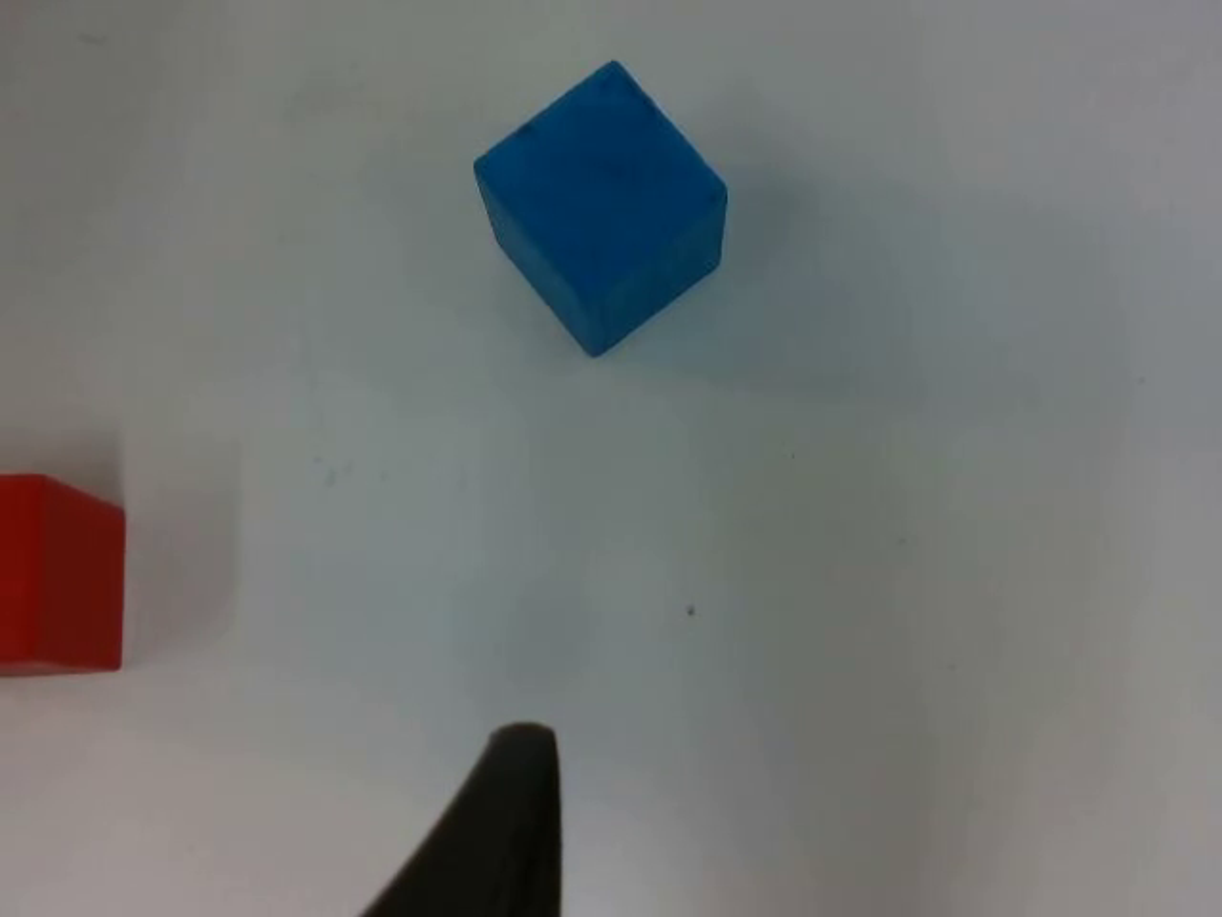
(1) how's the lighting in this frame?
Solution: dim, with soft shadows
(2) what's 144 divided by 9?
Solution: 144 divided by 9 is 16.
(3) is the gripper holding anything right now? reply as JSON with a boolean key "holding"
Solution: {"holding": false}
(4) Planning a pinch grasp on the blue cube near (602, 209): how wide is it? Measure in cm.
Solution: I'd say 6.2 cm.
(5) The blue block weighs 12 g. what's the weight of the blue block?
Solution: The blue block weighs 12 g.
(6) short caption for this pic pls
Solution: Two coloured blocks on a pale surface
